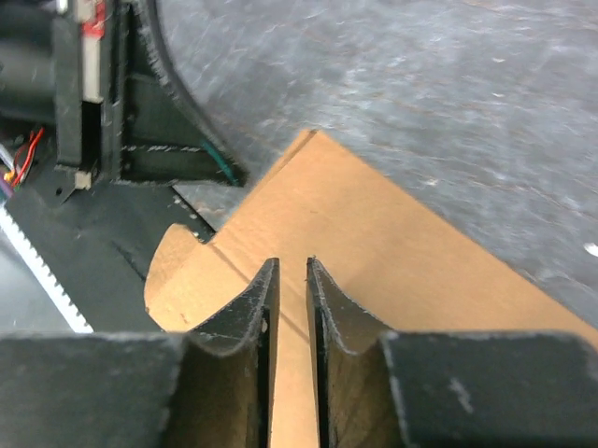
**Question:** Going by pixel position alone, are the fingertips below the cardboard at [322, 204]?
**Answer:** Yes.

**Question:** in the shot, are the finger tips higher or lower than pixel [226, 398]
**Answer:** The finger tips are higher in the shot.

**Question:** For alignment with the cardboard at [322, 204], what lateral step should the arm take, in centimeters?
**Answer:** Roughly 1.6 centimeters to the right.

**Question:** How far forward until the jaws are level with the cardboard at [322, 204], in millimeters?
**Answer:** About 51 millimeters along the axis.

